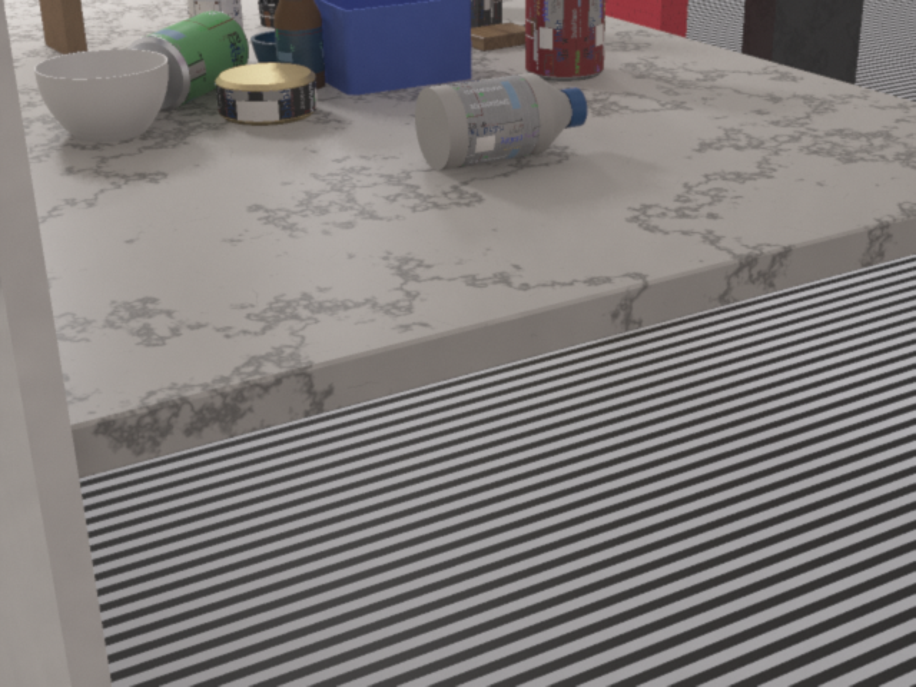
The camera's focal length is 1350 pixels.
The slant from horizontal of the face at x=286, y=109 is 90°.
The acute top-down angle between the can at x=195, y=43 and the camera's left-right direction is 72°.
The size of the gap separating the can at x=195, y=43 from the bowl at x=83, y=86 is 0.9 centimetres.
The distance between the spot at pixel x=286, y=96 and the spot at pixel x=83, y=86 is 16.5 centimetres.
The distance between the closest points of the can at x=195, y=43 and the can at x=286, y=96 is 2.0 centimetres.
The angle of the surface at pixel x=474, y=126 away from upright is 12°.
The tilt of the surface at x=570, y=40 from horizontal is 90°.
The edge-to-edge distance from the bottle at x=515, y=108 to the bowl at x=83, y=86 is 22.2 centimetres.
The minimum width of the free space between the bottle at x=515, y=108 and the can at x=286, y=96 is 15.0 centimetres.
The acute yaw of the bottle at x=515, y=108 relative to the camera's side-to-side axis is 26°.
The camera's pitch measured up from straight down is 65°.
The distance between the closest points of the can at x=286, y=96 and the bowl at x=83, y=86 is 4.2 centimetres.
